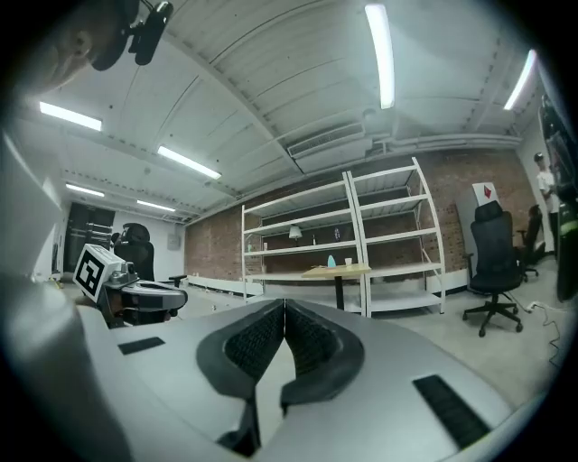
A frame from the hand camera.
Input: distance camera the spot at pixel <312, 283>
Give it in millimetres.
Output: 2391 millimetres.
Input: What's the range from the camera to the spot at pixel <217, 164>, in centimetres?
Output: 253.9 centimetres.
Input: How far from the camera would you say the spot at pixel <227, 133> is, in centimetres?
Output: 181.5 centimetres.
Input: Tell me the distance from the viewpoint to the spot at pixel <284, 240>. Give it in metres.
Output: 2.823 metres.
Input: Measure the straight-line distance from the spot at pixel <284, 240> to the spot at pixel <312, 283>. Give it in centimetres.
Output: 103.5 centimetres.
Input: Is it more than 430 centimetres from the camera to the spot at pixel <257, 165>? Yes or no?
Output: No.
